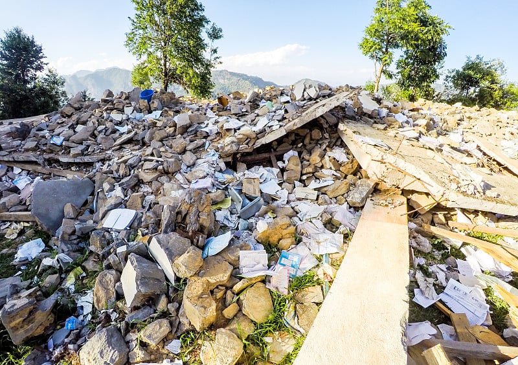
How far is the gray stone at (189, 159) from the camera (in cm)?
434.8
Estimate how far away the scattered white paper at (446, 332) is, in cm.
207.7
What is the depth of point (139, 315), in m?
2.176
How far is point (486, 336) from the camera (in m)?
1.990
